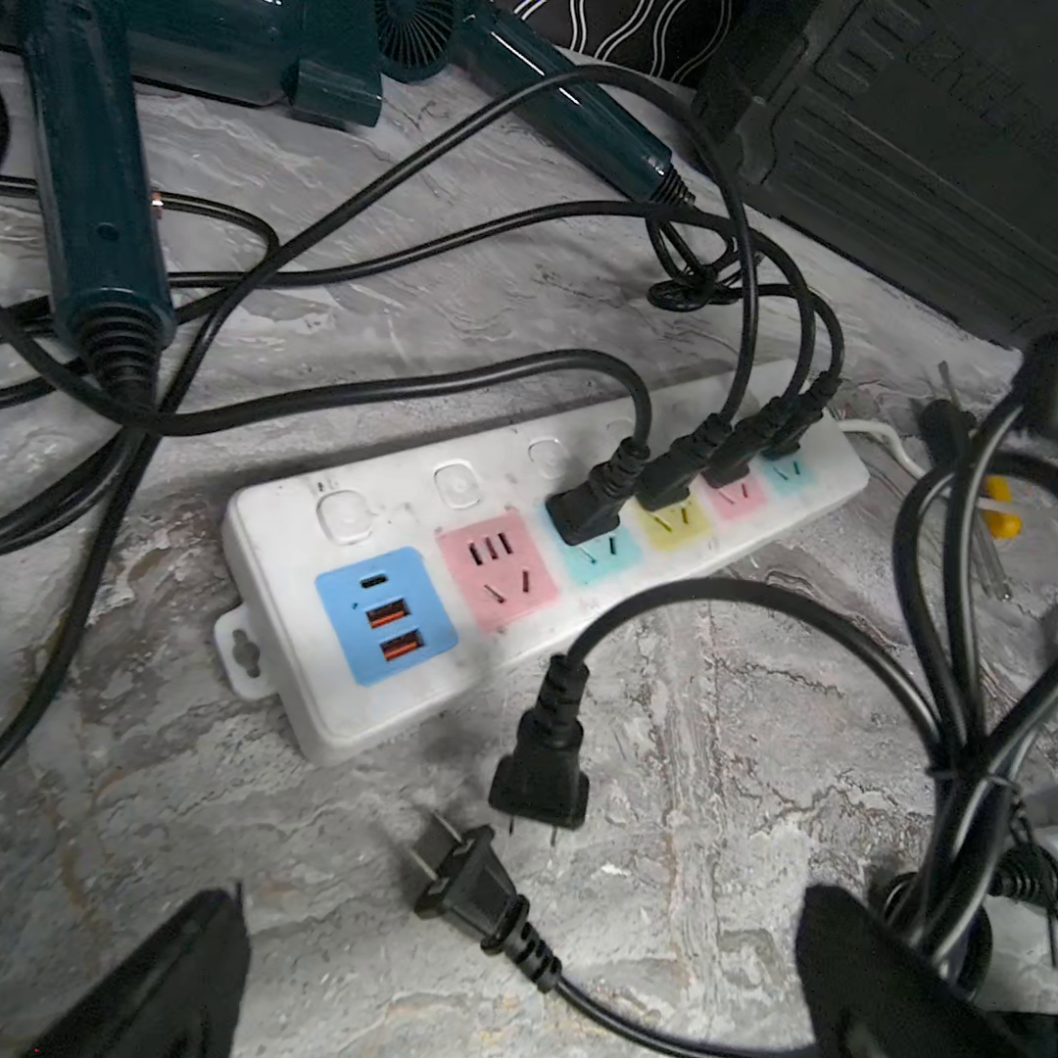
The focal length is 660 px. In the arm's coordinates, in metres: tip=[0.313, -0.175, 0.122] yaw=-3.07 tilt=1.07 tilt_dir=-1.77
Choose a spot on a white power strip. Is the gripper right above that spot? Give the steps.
White power strip: pixel (375, 702)
Where the gripper would land: (353, 952)
Offset right in the image ≈ -0.008 m (measured parallel to the ground, though from here the point appears right of the landing spot)
Offset up in the image ≈ 0.056 m
Image right, in the arm's axes = (cos(yaw), sin(yaw)) = (cos(-3.07), sin(-3.07)) = (-0.997, -0.072)
Image up, in the arm's axes = (-sin(yaw), cos(yaw)) = (0.072, -0.997)
Move = offset right × image right + offset up × image up = -0.008 × (-0.997, -0.072) + 0.056 × (0.072, -0.997) = (0.012, -0.055) m
Goal = tip + move = (0.313, -0.175) + (0.012, -0.055) = (0.325, -0.230) m
Length of the move = √(0.012² + (-0.055)²) = 0.056 m
Lined up (within 0.02 m)? 0.056 ≥ 0.02, so no
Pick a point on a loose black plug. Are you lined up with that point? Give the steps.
Loose black plug: pixel (466, 886)
Where the gripper would land: (353, 952)
Offset right in the image ≈ 0.026 m
Offset up in the image ≈ 0.014 m
Image right, in the arm's axes = (cos(yaw), sin(yaw)) = (cos(-3.07), sin(-3.07)) = (-0.997, -0.072)
Image up, in the arm's axes = (-sin(yaw), cos(yaw)) = (0.072, -0.997)
Move = offset right × image right + offset up × image up = 0.026 × (-0.997, -0.072) + 0.014 × (0.072, -0.997) = (-0.025, -0.016) m
Goal = tip + move = (0.313, -0.175) + (-0.025, -0.016) = (0.288, -0.191) m
Length of the move = √((-0.025)² + (-0.016)²) = 0.030 m
Lined up (within 0.02 m)? 0.030 ≥ 0.02, so no
